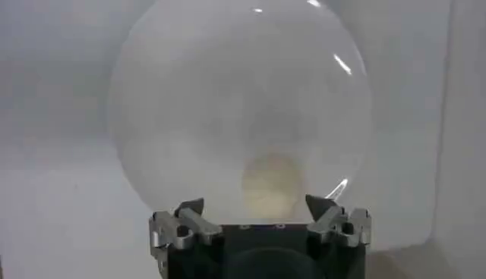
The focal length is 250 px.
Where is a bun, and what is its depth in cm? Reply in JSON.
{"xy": [272, 186], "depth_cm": 32.2}
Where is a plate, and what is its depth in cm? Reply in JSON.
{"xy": [190, 114], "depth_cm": 29.1}
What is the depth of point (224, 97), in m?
0.30
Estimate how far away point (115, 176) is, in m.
0.29
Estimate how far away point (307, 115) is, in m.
0.32
